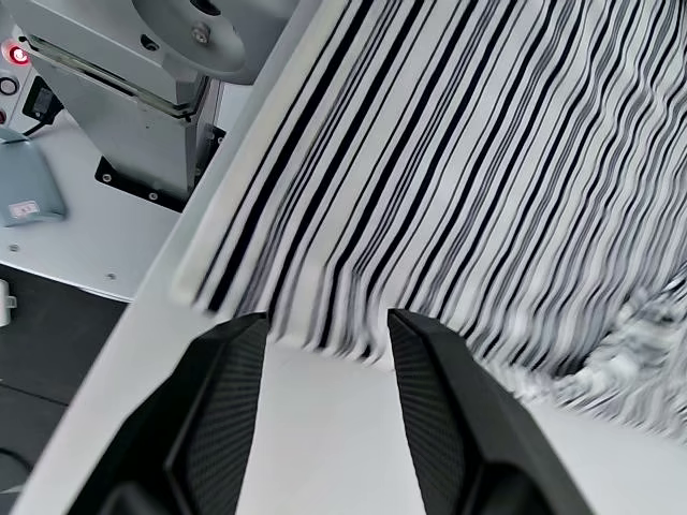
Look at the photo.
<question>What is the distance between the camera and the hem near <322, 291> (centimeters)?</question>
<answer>11.8</answer>
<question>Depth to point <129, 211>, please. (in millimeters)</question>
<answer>543</answer>
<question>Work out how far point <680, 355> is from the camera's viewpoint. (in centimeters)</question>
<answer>18.2</answer>
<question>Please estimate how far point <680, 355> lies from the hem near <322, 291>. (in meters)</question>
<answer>0.213</answer>
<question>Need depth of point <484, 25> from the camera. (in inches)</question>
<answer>5.2</answer>
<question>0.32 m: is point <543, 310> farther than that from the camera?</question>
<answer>No</answer>
